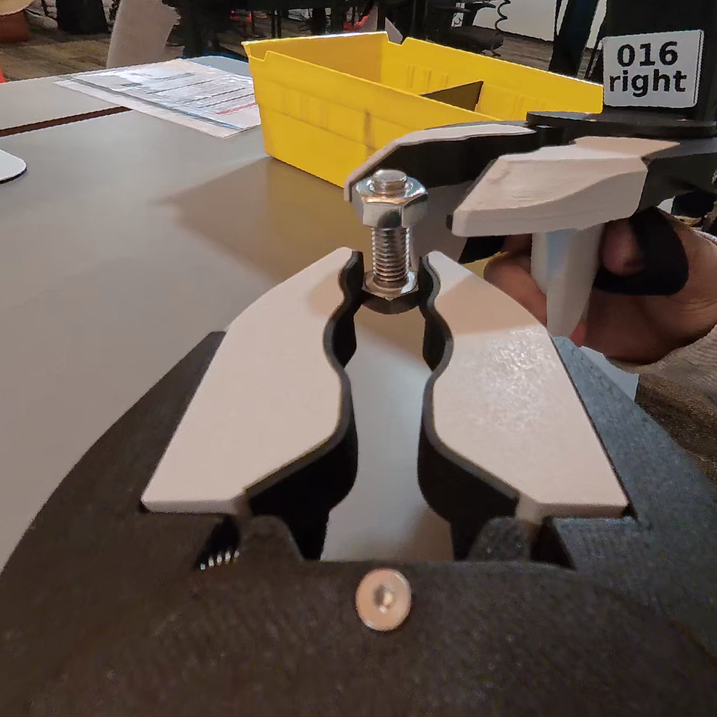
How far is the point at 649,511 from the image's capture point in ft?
0.21

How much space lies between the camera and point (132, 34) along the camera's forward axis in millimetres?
2180

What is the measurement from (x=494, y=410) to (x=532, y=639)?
0.03 metres

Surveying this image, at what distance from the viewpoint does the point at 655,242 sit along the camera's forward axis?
0.464ft

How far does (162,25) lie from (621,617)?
119.24 inches

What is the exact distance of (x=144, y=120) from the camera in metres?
0.50

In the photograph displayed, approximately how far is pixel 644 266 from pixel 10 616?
169mm

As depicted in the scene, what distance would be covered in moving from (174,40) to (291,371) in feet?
15.85

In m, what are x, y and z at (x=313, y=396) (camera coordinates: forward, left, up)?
(0.082, 0.007, -0.006)

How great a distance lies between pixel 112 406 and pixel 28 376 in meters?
0.05

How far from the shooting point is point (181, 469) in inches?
2.89

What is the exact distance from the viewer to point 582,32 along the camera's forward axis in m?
1.27

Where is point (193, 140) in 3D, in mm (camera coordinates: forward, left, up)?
(472, 173, 234)

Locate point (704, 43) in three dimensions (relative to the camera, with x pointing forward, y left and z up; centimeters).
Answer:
(14.9, -13.1, 11.9)

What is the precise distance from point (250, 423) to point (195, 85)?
70.0 centimetres

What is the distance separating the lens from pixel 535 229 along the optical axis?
10.8 cm

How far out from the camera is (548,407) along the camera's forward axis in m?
0.08

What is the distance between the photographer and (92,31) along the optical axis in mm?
3806
